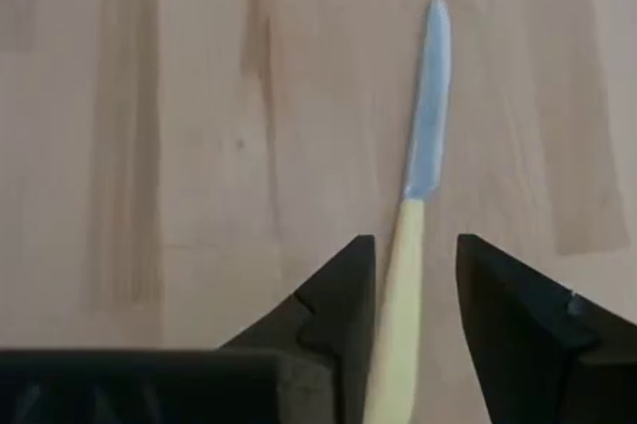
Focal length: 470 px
In the wrist cam, what up/down offset separates the end effector's pointing axis from the handle?
Down by 10.3 cm.
How far in the gripper's pointing direction does the handle lie beyond the fingertips?
Roughly 7.0 cm.
